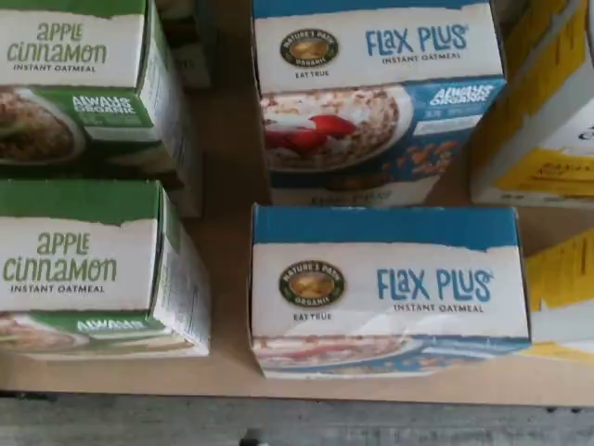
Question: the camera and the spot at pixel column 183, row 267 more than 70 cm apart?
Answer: no

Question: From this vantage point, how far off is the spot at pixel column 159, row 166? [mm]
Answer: 353 mm

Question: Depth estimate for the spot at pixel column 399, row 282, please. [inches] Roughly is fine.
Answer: 10 in

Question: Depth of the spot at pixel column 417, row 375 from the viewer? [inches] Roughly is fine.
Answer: 17 in

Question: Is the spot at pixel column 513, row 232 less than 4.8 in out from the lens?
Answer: no

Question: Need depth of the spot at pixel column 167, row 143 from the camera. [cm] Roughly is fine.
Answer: 33 cm

